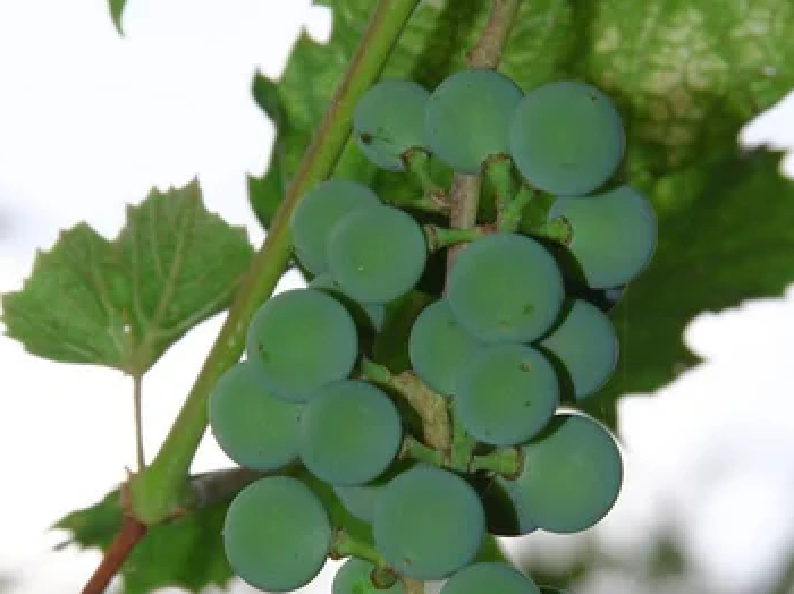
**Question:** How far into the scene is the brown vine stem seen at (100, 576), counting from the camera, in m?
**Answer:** It's 0.364 m away.

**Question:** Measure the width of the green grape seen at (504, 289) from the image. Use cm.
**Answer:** Looks like 1.4 cm.

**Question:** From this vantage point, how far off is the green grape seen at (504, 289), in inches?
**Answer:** Estimated at 11.7 in.

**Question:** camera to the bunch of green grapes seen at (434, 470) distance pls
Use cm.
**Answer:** 30.4 cm or so.

